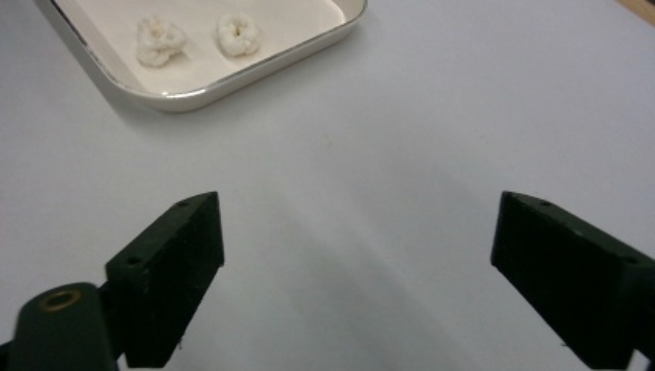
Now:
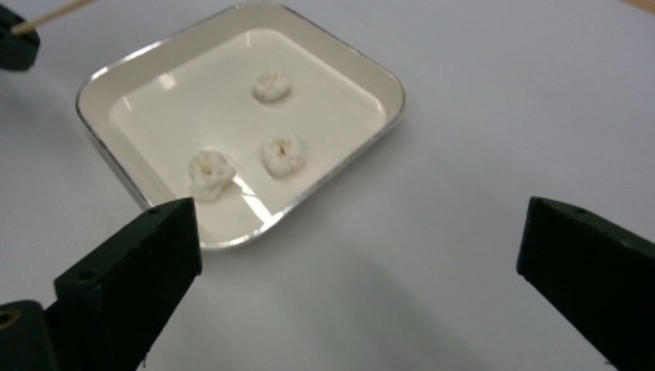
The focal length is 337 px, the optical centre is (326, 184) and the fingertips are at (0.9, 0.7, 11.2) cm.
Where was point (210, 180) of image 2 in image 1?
[159, 41]
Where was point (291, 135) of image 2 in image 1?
[248, 17]
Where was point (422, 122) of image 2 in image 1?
[379, 36]
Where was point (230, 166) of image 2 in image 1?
[181, 33]
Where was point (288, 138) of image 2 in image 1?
[245, 20]
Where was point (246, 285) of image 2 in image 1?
[181, 144]
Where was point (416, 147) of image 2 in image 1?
[369, 55]
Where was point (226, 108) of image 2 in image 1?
out of view
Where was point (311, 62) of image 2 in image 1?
out of view
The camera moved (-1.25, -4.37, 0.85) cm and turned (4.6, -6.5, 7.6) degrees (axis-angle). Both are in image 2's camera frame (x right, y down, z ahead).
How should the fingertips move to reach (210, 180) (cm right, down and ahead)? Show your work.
Match in image 1: (159, 41)
Lens distortion: small
With the camera's turn undone = (159, 41) rotated by (-4.6, 6.5, -7.6) degrees = (194, 97)
Shift in y = 97 - 180 = -83 px
Pixels from centre = 97 - 184 = -87 px
Depth = (focal length * move down - pixels from centre * move ahead) / shift = (337 * (-4.37) - (-87) * 0.85) / (-83) = (-1472.69 - (-73.95)) / (-83) = -1398.74 / (-83) = 16.9 cm
Right of the camera = (x - centre x) * depth / focal length = (210 - 326) * 16.9 / 337 = -5.8 cm
Down from the camera = (y - centre y) * depth / focal length = (180 - 184) * 16.9 / 337 = -0.2 cm
Offset = (right, down, depth) - fingertips = (-5.8, -0.2, 16.9) - (0.9, 0.7, 11.2) = (-6.7, -0.9, 5.7) cm
If I closed now, would that point be between the fingertips? no
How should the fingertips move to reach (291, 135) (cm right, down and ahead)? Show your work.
Match in image 1: (248, 17)
Lens distortion: small
With the camera's turn undone = (248, 17) rotated by (-4.6, 6.5, -7.6) degrees = (271, 61)
Shift in y = 61 - 135 = -74 px
Pixels from centre = 61 - 184 = -123 px
Depth = (focal length * move down - pixels from centre * move ahead) / shift = (337 * (-4.37) - (-123) * 0.85) / (-74) = (-1472.69 - (-104.55)) / (-74) = -1368.14 / (-74) = 18.5 cm
Right of the camera = (x - centre x) * depth / focal length = (291 - 326) * 18.5 / 337 = -1.9 cm
Down from the camera = (y - centre y) * depth / focal length = (135 - 184) * 18.5 / 337 = -2.7 cm
Offset = (right, down, depth) - fingertips = (-1.9, -2.7, 18.5) - (0.9, 0.7, 11.2) = (-2.8, -3.4, 7.3) cm
If I closed now, would that point be between the fingertips? no
